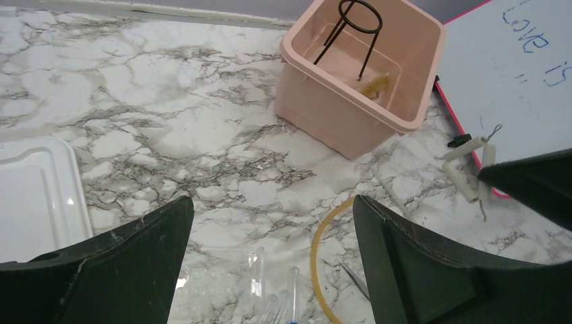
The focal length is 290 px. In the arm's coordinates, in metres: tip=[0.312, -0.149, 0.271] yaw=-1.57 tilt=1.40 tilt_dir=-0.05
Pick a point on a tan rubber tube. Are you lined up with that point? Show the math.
Tan rubber tube: at (316, 242)
Where the gripper would land if it went straight down: (219, 278)
Error right in the picture ≈ 0.131 m
Error up in the picture ≈ 0.054 m
Picture right, in the arm's axes = (cos(yaw), sin(yaw)) = (cos(-1.57), sin(-1.57)) = (0.001, -1.000)
Picture up, in the arm's axes = (-sin(yaw), cos(yaw)) = (1.000, 0.001)
Move = error right * picture right + error up * picture up = 0.131 * (0.001, -1.000) + 0.054 * (1.000, 0.001) = (0.054, -0.131) m
Goal = tip + move = (0.312, -0.149) + (0.054, -0.131) = (0.366, -0.280) m
Distance to move = sqrt(0.054^2 + (-0.131)^2) = 0.142 m
Lined up (within 0.02 m)? 0.142 >= 0.02, so no
